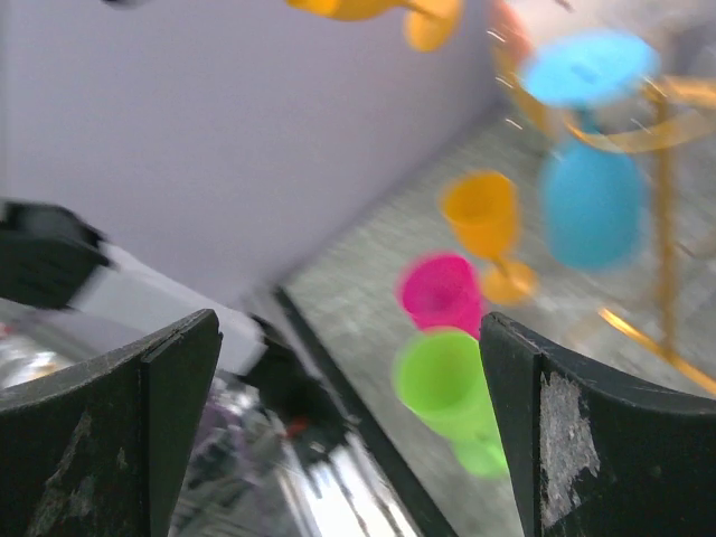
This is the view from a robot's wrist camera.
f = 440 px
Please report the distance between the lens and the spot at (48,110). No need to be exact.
57 centimeters
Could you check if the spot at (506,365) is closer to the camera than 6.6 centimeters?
No
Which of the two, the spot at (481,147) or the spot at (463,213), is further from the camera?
The spot at (481,147)
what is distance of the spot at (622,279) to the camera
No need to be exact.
54 centimeters
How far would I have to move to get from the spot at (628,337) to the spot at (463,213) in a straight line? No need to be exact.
23 centimeters
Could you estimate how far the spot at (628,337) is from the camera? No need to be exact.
49 centimeters
